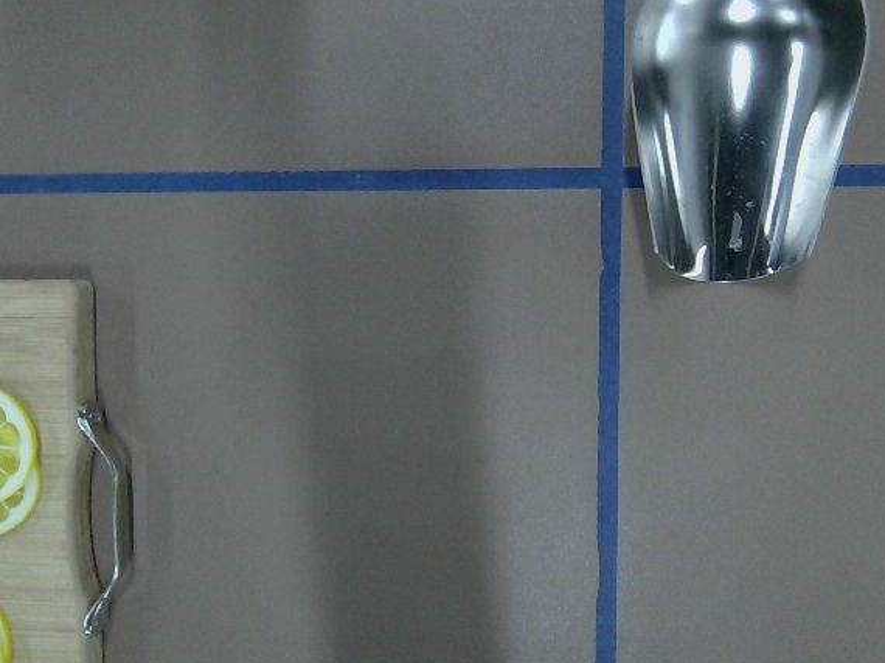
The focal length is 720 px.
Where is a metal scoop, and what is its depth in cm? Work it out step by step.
Location: (750, 34)
Opposite edges: (635, 114), (850, 114)
Size in the image = 850 - 635 = 215 px
True size ≈ 9.0 cm
Distance = focal length × true size / size in the image = 720 × 9.0 / 215 = 30.1 cm
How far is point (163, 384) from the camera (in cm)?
36.5
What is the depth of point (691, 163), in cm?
31.6
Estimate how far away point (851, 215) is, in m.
0.34
